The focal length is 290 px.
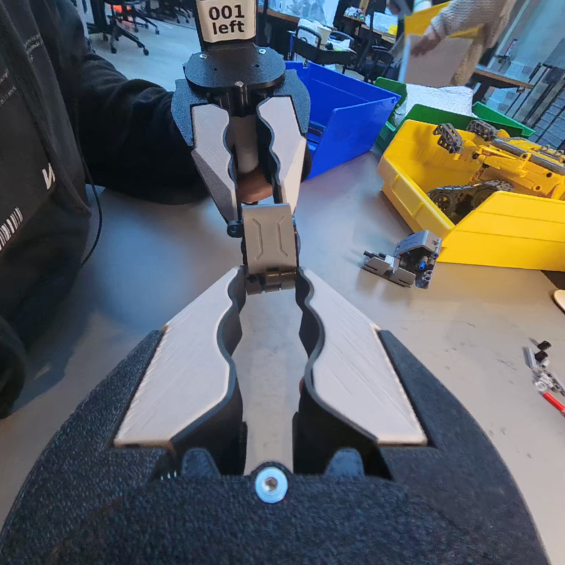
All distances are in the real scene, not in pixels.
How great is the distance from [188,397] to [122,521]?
2.8 centimetres

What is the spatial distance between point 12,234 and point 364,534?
22.7 cm

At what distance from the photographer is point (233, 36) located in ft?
0.731

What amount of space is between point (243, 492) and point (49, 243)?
0.236 metres

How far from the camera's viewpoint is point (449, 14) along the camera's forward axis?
1207 millimetres

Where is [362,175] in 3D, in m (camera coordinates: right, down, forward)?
(0.142, -0.190, 0.534)

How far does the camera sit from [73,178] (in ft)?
0.775

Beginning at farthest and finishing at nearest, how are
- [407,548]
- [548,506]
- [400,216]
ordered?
[400,216] > [548,506] > [407,548]

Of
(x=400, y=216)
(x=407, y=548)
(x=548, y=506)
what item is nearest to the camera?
(x=407, y=548)

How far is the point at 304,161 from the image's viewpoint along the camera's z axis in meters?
0.230

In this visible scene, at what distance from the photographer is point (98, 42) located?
3473 millimetres

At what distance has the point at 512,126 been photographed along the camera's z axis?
61.2 centimetres

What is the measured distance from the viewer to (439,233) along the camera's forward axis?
1.131 ft

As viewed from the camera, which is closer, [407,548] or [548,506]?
[407,548]

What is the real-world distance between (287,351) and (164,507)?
0.607 ft

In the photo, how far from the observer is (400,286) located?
1.055 feet

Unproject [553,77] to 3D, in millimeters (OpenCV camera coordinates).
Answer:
(3706, -2792, 4240)

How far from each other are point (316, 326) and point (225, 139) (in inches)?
5.80

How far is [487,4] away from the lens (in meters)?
1.168

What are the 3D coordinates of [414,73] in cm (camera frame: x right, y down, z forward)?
(59.2, -93.6, 137.7)

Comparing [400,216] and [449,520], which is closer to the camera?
[449,520]

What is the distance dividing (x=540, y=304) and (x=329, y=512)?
1.421 ft
